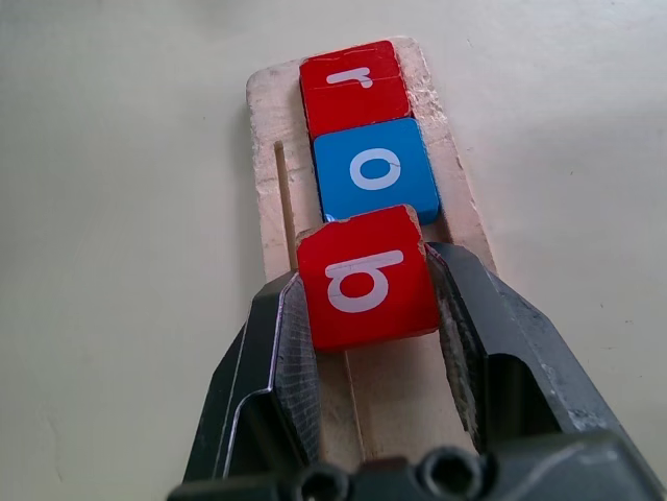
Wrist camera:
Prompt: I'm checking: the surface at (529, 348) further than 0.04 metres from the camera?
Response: yes

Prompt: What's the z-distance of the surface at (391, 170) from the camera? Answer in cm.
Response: 11.4 centimetres

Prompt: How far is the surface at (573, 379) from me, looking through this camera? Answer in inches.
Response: 2.2 inches

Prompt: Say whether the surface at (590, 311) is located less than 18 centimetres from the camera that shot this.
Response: yes

